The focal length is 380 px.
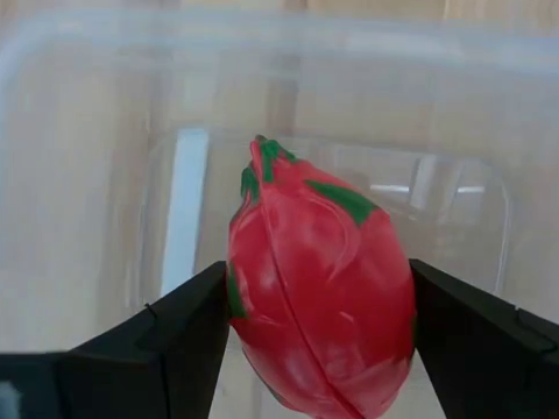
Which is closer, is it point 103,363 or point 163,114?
point 103,363

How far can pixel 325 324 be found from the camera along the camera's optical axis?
7.7 centimetres

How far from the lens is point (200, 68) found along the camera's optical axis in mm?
138

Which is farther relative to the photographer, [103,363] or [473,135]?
[473,135]

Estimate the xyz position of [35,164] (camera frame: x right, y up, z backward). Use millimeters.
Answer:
(-97, 18, -149)

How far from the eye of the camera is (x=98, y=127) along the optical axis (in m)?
0.144

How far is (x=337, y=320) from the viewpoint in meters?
0.077

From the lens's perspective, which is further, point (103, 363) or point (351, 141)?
point (351, 141)

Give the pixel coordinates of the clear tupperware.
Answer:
(80, 175)

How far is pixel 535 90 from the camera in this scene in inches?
4.92

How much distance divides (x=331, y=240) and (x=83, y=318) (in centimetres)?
12.0

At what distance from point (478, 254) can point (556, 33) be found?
78 mm

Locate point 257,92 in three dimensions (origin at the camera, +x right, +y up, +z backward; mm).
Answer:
(-8, 42, -136)

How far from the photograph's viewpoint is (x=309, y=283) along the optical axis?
7.7 cm

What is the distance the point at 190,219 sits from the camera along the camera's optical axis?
0.141 meters

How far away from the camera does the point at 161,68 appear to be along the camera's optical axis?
140 mm

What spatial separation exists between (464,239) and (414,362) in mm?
47

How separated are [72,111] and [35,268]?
0.065 meters
